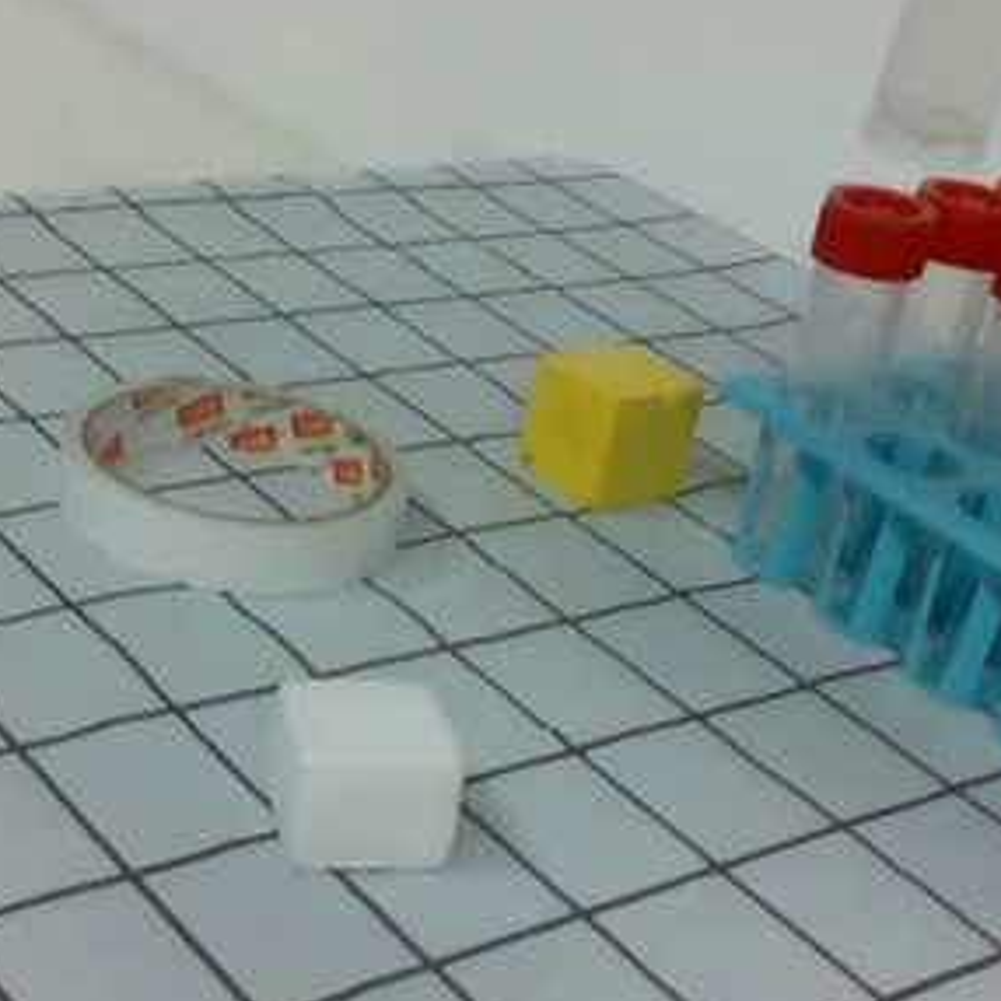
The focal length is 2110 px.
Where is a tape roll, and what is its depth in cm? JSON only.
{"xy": [124, 428], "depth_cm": 58.6}
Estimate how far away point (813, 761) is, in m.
0.496
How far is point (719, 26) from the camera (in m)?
0.824
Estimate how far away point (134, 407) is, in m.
0.592
